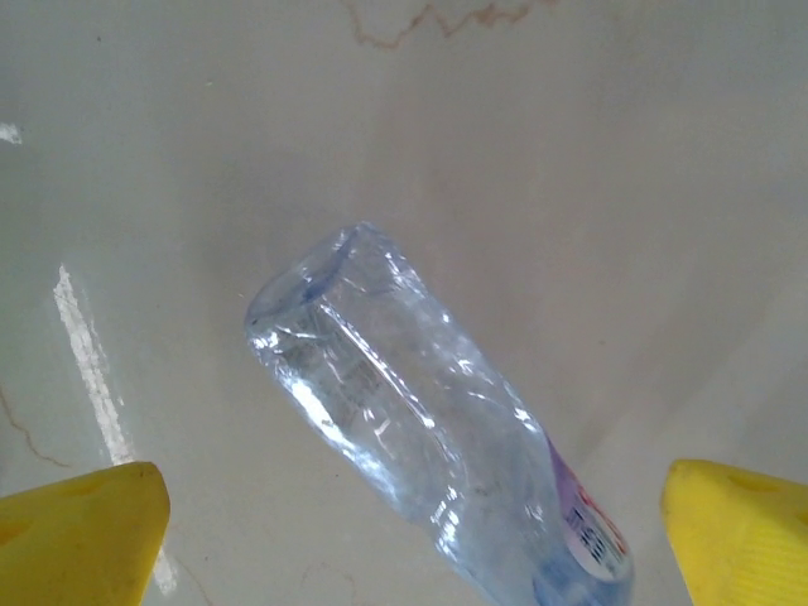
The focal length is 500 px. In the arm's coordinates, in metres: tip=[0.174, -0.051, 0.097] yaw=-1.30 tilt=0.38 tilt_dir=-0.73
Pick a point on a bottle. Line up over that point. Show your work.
Bottle: at (514, 535)
Going straight down, the gripper lands at: (334, 347)
Gap right in the image ≈ 0.043 m
Gap up in the image ≈ -0.049 m
Image right, in the arm's axes = (cos(yaw), sin(yaw)) = (cos(-1.30), sin(-1.30)) = (0.267, -0.964)
Image up, in the arm's axes = (-sin(yaw), cos(yaw)) = (0.964, 0.267)
Move = gap right × image right + gap up × image up = 0.043 × (0.267, -0.964) + (-0.049) × (0.964, 0.267) = (-0.036, -0.055) m
New position = tip + move = (0.174, -0.051) + (-0.036, -0.055) = (0.138, -0.106) m
Distance to move = √((-0.036)² + (-0.055)²) = 0.066 m
Already lined up (within 0.02 m)? 0.066 ≥ 0.02, so no
